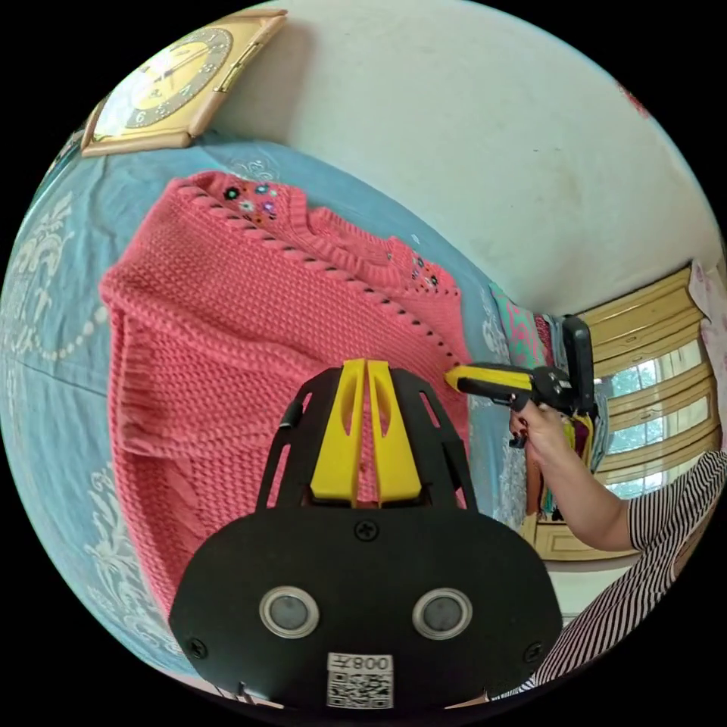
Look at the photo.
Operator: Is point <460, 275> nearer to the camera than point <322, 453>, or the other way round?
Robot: point <322, 453>
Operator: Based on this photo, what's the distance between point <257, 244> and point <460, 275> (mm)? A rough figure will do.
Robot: Close to 544 millimetres.
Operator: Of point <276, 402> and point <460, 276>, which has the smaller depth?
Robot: It looks like point <276, 402> is nearer.
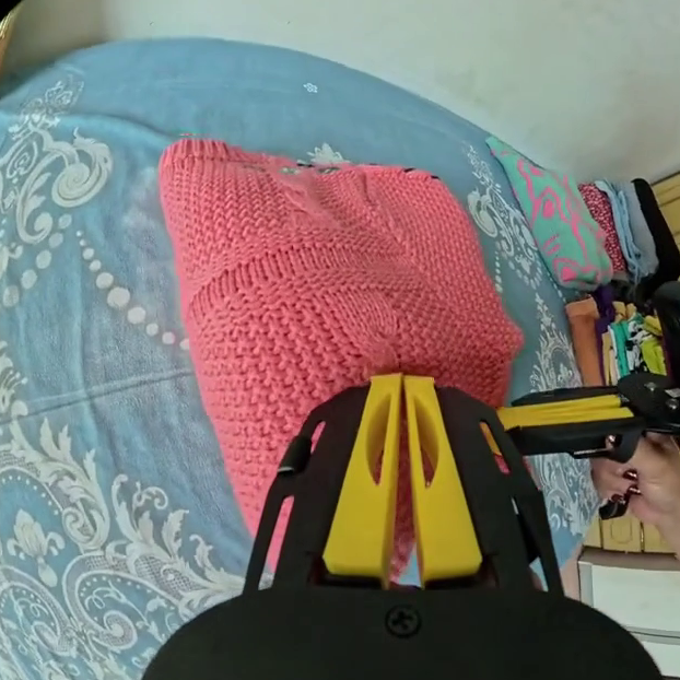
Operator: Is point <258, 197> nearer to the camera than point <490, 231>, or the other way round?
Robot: point <258, 197>
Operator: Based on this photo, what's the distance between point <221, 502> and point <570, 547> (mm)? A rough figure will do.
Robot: Close to 530 millimetres.
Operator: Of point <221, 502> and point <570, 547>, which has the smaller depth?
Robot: It looks like point <221, 502> is nearer.
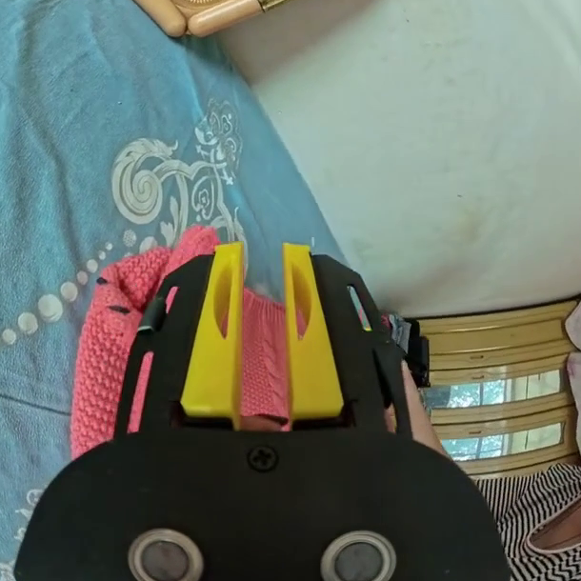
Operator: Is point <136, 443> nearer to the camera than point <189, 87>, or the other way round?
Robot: point <136, 443>
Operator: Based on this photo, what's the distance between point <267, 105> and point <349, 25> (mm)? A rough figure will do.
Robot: Close to 219 millimetres.
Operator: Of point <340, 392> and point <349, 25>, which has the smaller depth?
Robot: It looks like point <340, 392> is nearer.
